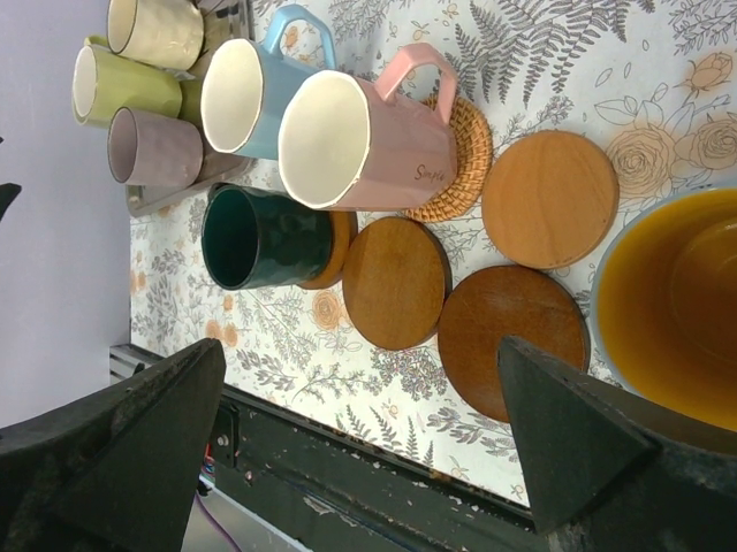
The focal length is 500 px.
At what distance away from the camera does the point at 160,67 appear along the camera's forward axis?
619 mm

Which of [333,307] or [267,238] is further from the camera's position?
[333,307]

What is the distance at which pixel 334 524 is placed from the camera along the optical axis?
47.7cm

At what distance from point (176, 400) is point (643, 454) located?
0.296ft

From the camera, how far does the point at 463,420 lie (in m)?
0.380

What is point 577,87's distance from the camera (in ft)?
1.039

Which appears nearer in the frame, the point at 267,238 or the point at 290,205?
the point at 267,238

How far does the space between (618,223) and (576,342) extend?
0.252 ft

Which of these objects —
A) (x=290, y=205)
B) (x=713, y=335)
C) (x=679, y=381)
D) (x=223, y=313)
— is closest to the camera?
(x=679, y=381)

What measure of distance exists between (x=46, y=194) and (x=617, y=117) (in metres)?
0.812

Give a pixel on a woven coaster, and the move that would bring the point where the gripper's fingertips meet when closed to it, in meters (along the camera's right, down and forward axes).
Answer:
[463,150], offset (0.072, -0.112, 0.216)

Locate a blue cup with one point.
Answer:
(291,92)

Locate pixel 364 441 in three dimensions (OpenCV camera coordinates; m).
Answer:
(-0.004, 0.154, 0.463)

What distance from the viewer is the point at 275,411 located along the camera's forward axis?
551mm

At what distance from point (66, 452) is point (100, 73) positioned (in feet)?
2.019

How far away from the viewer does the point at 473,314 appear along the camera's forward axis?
1.176ft

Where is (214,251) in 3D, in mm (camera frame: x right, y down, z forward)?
(-139, -22, 448)

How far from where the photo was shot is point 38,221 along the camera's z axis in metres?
0.769

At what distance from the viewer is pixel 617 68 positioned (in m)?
0.300
